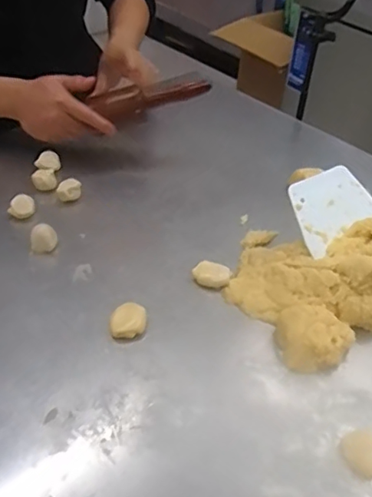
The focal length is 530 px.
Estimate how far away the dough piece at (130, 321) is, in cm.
59.8
